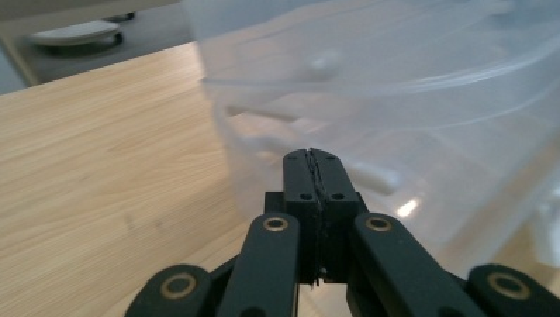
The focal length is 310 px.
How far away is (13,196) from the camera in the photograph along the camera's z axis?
0.278 metres

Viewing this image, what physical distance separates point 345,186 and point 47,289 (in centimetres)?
25.1

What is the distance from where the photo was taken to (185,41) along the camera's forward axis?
1795 millimetres

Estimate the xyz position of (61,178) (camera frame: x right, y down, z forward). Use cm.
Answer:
(-21.5, 1.9, 29.5)

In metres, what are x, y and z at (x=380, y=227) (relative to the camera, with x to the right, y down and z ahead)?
(0.025, 0.017, 0.076)

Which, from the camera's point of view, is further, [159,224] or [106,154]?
[106,154]

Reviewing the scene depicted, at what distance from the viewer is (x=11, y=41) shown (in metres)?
1.096

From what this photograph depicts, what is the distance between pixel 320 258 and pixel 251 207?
0.193 m

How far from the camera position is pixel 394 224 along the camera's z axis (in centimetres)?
7.4

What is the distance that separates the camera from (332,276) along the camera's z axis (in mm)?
84

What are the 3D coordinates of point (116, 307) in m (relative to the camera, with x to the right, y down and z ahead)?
(-0.118, 0.107, 0.217)

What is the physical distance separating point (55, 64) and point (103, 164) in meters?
1.686

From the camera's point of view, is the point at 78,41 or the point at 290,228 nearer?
the point at 290,228

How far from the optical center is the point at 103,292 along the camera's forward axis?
0.732ft

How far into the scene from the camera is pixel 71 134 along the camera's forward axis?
0.338m

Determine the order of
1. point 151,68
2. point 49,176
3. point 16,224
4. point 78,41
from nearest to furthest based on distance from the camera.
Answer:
point 16,224, point 49,176, point 151,68, point 78,41

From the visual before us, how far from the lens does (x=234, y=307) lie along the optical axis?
5.0 centimetres

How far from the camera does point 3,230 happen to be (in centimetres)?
25.5

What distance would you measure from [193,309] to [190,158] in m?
0.280

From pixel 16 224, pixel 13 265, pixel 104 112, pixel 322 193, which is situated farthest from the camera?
pixel 104 112

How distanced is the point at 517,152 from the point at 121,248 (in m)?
0.419

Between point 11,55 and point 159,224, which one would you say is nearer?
point 159,224

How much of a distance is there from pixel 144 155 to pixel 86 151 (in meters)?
0.063
